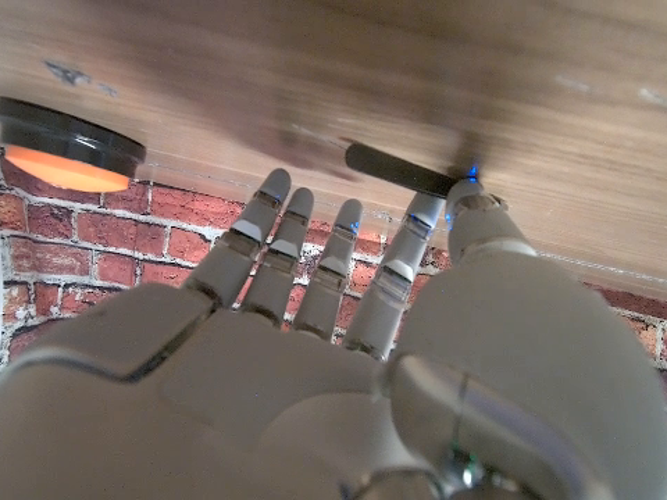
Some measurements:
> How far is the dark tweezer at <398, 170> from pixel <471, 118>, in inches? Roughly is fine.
~2 inches
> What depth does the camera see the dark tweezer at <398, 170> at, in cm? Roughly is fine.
Approximately 14 centimeters.
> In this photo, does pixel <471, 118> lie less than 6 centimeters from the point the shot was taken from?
No
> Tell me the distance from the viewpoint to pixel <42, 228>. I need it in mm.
Its depth is about 619 millimeters.
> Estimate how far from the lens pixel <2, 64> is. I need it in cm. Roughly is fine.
Pixel <2, 64> sits about 13 centimeters away.
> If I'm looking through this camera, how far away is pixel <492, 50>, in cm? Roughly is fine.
It's roughly 6 centimeters from the lens.
